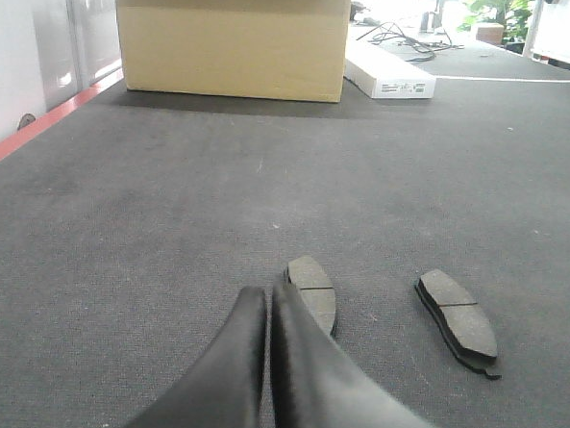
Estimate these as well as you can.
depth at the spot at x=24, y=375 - 12.4 in.
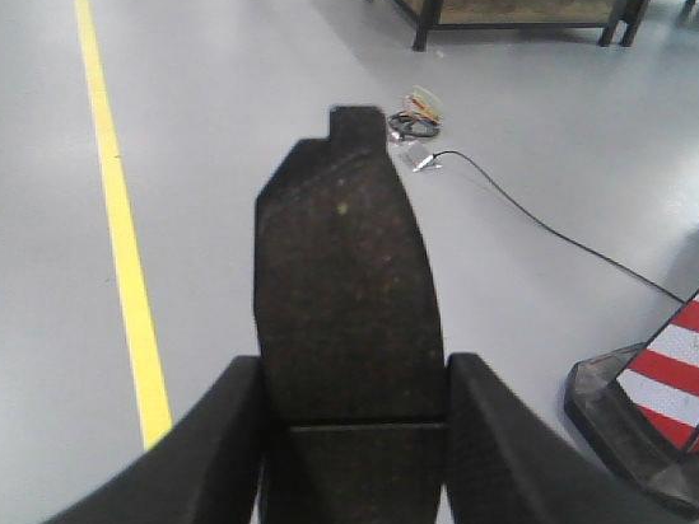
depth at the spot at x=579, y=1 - 119.9 in.
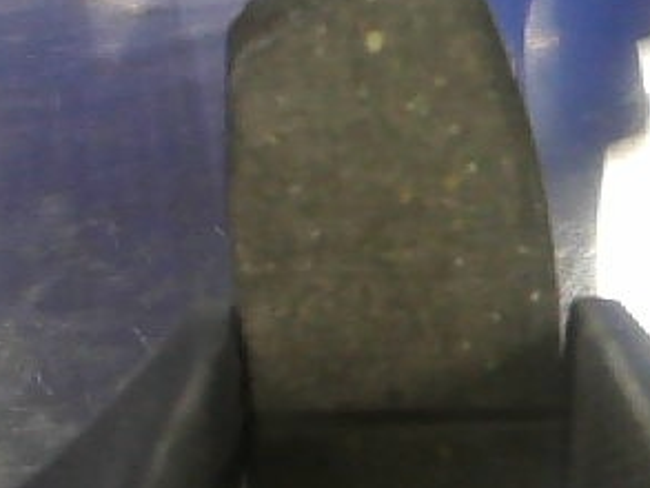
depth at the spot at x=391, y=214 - 4.2 in.
